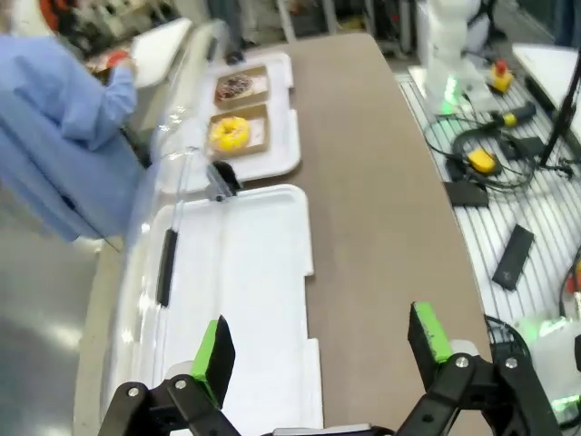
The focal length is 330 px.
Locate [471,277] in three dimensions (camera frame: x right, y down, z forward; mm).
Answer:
(284, 86, 455)

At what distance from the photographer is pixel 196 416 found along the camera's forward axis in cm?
8.1

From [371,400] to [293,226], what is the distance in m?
0.305

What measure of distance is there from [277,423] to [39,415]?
6.465ft

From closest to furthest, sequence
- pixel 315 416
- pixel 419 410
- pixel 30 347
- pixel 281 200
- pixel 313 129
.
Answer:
pixel 419 410
pixel 315 416
pixel 281 200
pixel 313 129
pixel 30 347

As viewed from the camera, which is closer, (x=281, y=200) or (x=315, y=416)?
(x=315, y=416)

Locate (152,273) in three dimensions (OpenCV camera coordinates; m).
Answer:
(-0.151, 0.057, 0.341)

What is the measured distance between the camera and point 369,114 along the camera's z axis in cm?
68.0

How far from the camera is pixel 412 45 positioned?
2181 millimetres

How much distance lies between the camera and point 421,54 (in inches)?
79.30

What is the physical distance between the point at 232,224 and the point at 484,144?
66.7 centimetres

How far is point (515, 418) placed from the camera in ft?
0.207

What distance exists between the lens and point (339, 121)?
686 mm

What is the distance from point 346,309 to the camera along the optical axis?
1.554 feet

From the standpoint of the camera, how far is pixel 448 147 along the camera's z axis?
30.41 inches

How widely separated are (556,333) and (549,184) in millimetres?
427

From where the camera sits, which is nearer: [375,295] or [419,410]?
[419,410]

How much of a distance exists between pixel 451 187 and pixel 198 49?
649 millimetres

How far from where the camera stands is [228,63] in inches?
33.88

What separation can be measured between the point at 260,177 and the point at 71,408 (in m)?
1.742

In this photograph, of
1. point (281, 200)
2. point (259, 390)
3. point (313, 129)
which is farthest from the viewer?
point (313, 129)

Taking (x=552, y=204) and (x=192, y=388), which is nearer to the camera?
(x=192, y=388)

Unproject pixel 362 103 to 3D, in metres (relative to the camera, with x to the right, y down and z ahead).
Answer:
(0.167, -0.272, 0.706)
